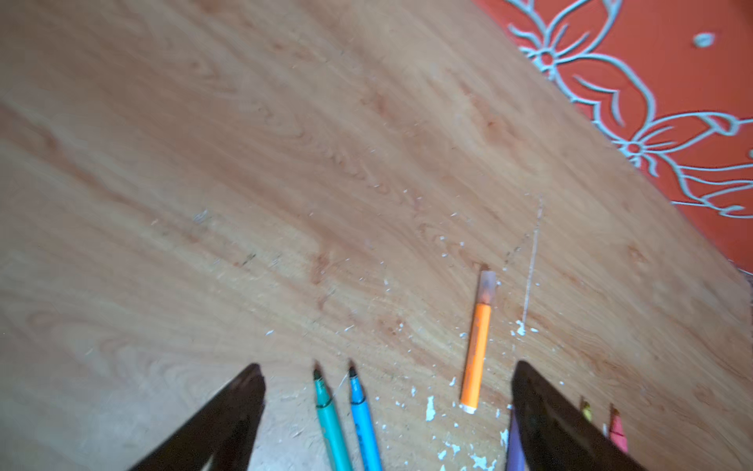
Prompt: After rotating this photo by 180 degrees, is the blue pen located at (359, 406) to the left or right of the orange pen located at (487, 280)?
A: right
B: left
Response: A

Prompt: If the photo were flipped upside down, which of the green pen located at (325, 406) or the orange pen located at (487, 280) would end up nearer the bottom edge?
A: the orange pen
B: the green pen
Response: A

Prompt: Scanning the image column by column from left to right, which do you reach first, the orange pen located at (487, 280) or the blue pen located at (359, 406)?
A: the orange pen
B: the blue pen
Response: B

